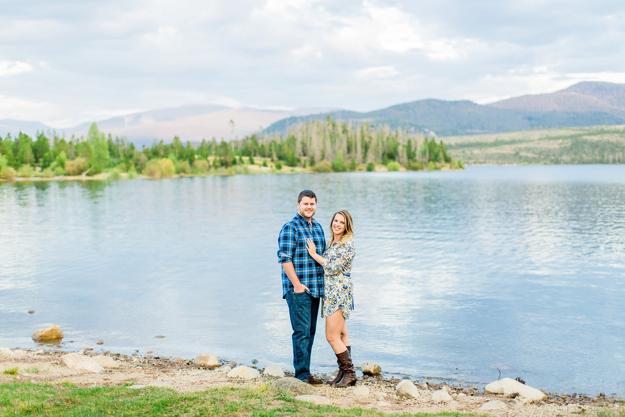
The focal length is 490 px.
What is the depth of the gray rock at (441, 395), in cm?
807.0
